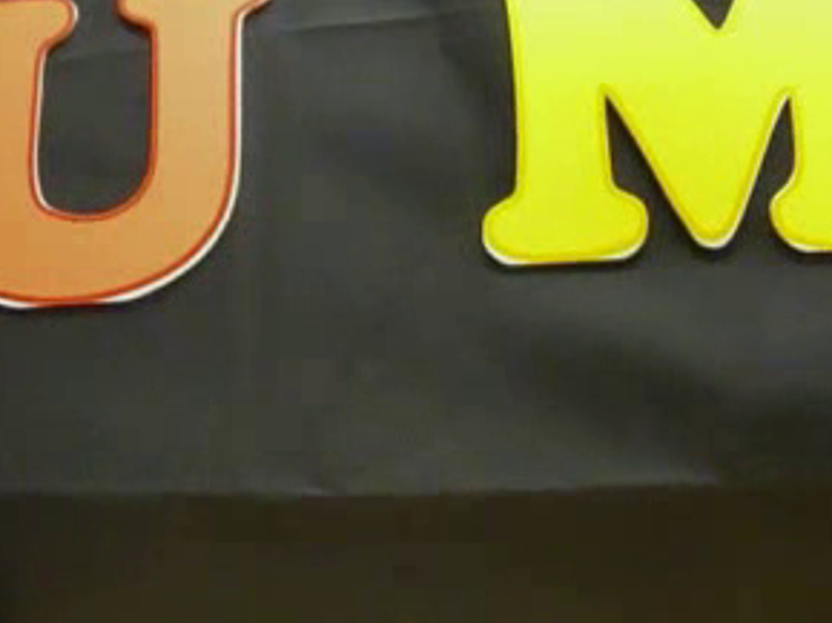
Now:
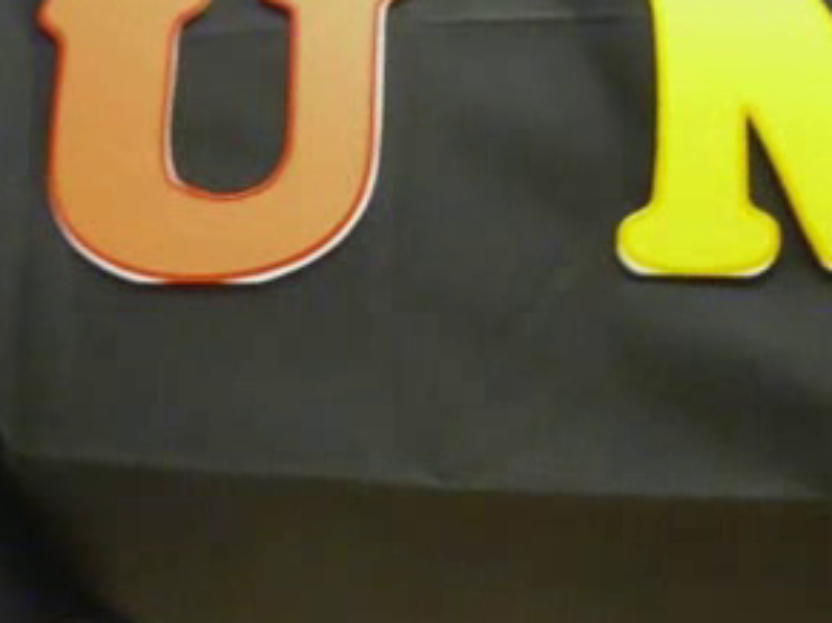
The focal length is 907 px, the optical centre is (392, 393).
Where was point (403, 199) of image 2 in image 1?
[267, 207]
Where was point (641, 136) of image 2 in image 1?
[500, 126]
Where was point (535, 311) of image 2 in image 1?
[404, 310]
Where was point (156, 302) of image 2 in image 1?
[31, 327]
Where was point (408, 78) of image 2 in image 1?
[269, 87]
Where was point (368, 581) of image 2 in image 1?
[257, 596]
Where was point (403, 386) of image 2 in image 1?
[276, 394]
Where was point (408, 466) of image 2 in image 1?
[287, 475]
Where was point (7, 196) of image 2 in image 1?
out of view
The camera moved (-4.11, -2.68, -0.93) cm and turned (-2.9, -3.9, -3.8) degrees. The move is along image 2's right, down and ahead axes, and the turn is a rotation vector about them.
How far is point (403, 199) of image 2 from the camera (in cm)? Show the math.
Same point in image 1: (267, 207)
Lens distortion: too large to triangulate
Depth by eye: about 59.8 cm
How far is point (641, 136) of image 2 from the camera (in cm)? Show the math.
Same point in image 1: (500, 126)
Lens distortion: too large to triangulate
Depth by eye: about 57.2 cm
